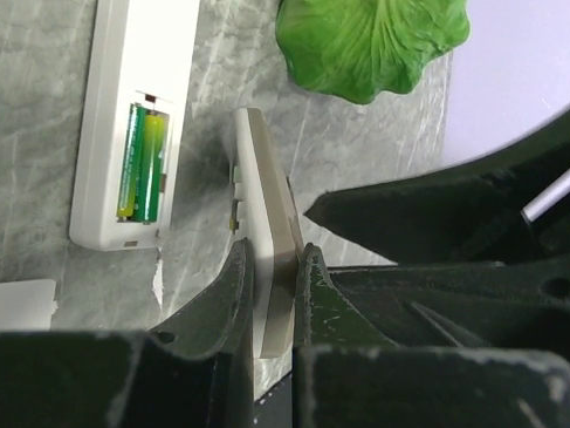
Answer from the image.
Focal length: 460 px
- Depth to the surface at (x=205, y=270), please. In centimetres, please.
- 25.8 cm
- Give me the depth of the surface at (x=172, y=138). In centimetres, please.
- 19.2 cm
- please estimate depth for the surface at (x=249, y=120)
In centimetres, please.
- 20.5 cm
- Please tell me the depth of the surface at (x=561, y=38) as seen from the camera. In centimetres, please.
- 64.3 cm
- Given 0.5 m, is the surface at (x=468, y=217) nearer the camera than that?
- yes
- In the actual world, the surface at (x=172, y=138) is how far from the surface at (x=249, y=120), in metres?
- 0.035 m
